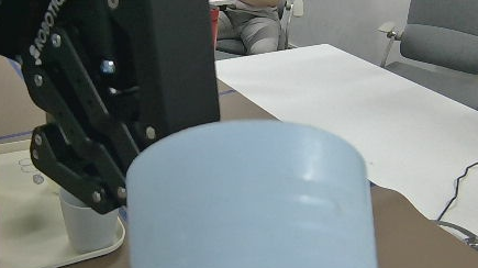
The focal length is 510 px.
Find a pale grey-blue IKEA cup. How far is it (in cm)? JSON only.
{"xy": [253, 252], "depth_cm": 11.5}
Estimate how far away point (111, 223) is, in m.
0.64
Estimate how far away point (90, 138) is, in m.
0.21
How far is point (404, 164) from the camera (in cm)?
110.9
